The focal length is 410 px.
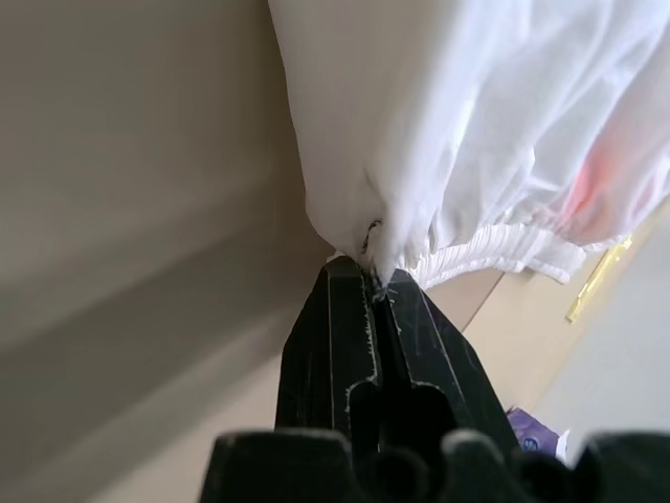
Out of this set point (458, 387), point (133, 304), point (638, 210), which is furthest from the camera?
point (638, 210)

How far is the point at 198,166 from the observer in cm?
7.8

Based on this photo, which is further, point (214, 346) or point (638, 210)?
point (638, 210)

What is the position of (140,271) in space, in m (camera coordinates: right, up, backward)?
(-0.038, -0.004, -0.080)

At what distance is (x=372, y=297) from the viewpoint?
0.073 m

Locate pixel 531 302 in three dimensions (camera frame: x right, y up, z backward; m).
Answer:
(0.130, -0.034, -0.272)

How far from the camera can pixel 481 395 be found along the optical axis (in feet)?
0.197

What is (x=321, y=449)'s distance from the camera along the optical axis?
0.159 ft

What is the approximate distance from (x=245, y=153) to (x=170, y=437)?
0.243ft

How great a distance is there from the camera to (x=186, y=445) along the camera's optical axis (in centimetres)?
10.8

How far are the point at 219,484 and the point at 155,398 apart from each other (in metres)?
0.061

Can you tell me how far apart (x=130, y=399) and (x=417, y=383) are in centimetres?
6.8

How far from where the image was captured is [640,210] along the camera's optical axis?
0.168m

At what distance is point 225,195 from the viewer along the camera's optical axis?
0.277 ft

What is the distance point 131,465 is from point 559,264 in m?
0.191

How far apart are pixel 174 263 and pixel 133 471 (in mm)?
57

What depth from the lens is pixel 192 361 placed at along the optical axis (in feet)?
0.323

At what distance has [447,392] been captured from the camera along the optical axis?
0.059m

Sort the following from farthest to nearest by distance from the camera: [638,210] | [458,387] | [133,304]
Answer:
[638,210] → [133,304] → [458,387]

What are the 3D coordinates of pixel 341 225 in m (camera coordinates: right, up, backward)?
(0.002, 0.005, -0.080)

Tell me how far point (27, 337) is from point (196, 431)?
5.2 cm

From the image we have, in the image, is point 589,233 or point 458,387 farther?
point 589,233
